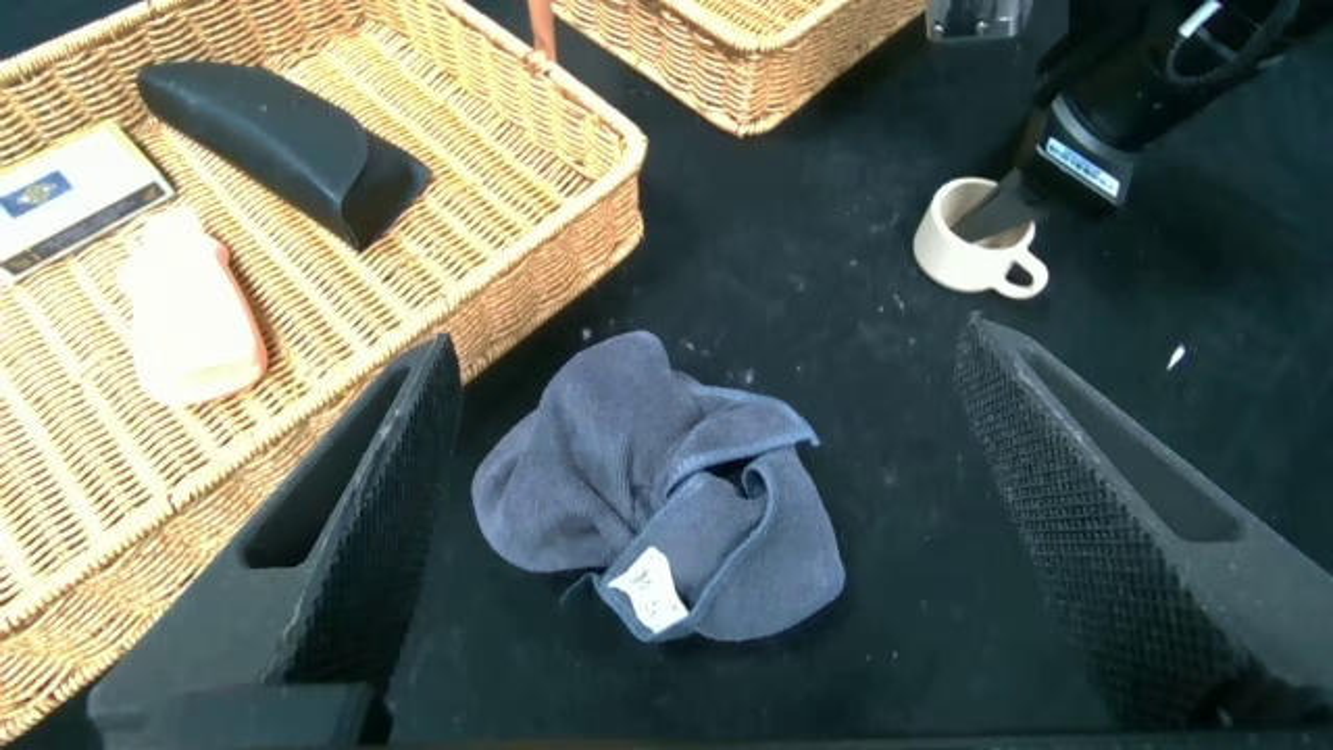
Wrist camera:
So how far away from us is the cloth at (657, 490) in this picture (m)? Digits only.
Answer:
0.267
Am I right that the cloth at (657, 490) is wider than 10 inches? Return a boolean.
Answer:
false
